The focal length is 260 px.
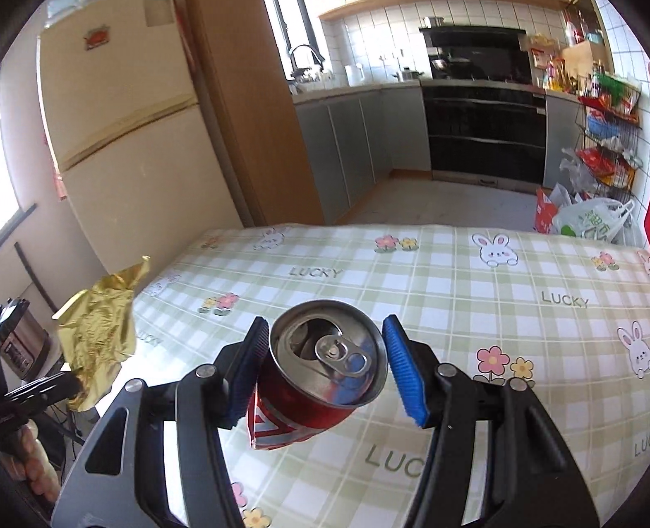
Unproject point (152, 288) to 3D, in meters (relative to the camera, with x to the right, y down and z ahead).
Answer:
(-0.439, 0.064, 0.541)

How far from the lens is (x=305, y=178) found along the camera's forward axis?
0.98m

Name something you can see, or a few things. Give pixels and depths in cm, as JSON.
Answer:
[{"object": "black oven", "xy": [483, 130], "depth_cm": 134.8}, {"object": "cream fridge", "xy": [127, 151], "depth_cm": 46.9}, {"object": "crushed red soda can", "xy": [322, 375], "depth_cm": 9.8}]

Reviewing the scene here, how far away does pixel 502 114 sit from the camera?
1182mm

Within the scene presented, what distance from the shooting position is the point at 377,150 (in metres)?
1.68

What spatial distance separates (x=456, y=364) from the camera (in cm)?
24.6

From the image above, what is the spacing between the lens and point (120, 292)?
0.543 feet

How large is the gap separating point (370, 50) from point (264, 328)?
106.42 inches

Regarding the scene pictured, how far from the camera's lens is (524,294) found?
28.5 centimetres

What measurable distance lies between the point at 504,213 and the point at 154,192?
5.658 feet

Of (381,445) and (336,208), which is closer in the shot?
(381,445)

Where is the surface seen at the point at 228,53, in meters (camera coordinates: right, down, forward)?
(-0.306, -0.660, 0.550)

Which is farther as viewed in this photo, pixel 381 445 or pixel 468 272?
pixel 468 272

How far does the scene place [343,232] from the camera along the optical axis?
527mm

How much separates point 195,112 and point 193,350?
0.67 metres

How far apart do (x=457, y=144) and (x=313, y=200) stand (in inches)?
50.43

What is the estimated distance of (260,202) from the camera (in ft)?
2.75

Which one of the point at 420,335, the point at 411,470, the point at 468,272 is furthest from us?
the point at 468,272
